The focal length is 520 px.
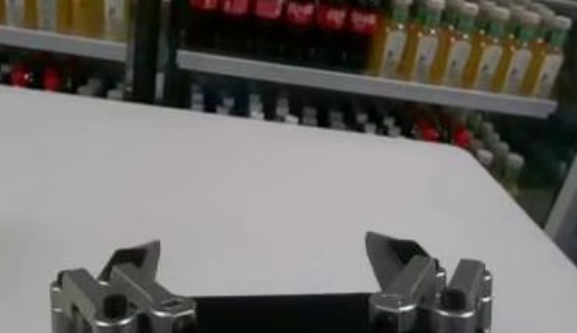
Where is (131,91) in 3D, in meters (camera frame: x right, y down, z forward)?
(-0.329, -0.158, 1.053)

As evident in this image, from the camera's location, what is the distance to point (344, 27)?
1.133m

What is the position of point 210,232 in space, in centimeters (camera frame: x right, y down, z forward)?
(-6.7, 5.6, 44.4)

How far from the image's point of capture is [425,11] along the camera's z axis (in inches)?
44.43

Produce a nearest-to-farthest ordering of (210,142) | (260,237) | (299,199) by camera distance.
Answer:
1. (260,237)
2. (299,199)
3. (210,142)

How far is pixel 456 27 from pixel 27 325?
1.072m

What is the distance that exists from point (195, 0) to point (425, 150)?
0.634 meters

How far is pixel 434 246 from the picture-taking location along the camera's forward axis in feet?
1.615

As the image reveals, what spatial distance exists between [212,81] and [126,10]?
1.094 feet

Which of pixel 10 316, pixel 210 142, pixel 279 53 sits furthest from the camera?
pixel 279 53

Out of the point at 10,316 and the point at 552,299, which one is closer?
the point at 10,316

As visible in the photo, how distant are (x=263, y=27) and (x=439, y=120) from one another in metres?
0.533

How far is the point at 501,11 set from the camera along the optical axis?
1.144 meters

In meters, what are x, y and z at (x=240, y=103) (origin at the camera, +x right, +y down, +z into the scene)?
(-0.126, -0.163, 1.319)

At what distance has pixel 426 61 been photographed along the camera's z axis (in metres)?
1.174

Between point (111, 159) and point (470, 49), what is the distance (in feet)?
2.996

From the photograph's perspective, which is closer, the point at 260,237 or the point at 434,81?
the point at 260,237

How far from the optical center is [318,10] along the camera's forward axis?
43.80 inches

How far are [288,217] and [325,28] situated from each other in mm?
735

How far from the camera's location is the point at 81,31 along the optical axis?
3.594ft

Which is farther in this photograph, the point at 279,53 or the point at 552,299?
the point at 279,53

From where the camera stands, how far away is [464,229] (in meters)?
0.529

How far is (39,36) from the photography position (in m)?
1.060
